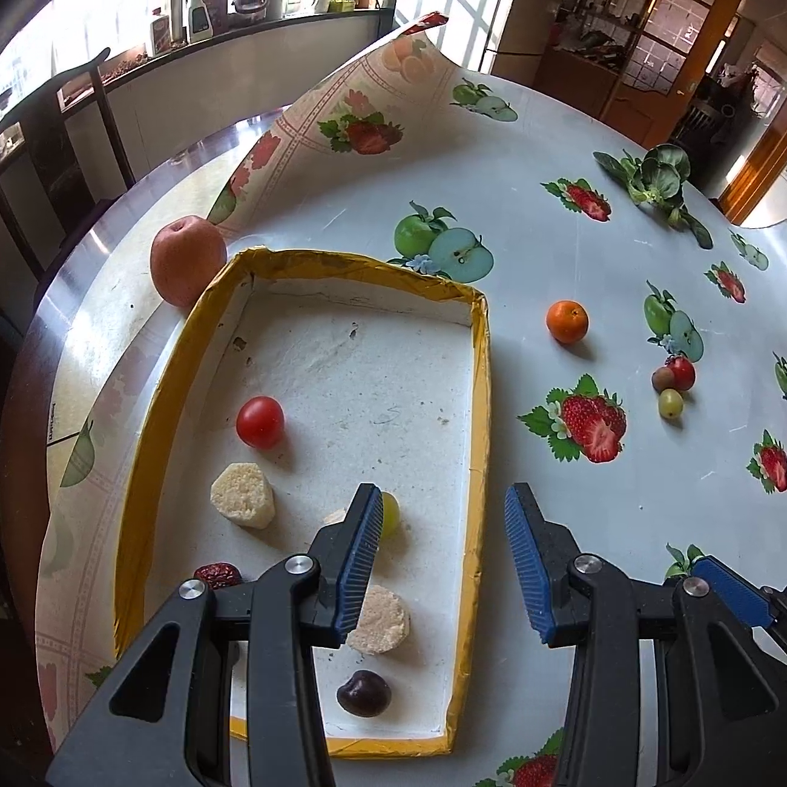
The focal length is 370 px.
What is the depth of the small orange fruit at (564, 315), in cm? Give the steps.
Actual size ≈ 3.6 cm
Endpoints: (557, 301), (577, 341)
Size in the image = √((577 - 557)² + (341 - 301)²) = 45 px
Depth = focal length × actual size / size in the image = 370 × 3.6 / 45 = 29.6 cm
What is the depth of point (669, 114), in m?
1.429
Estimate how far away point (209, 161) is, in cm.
40.0
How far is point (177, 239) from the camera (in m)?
0.210
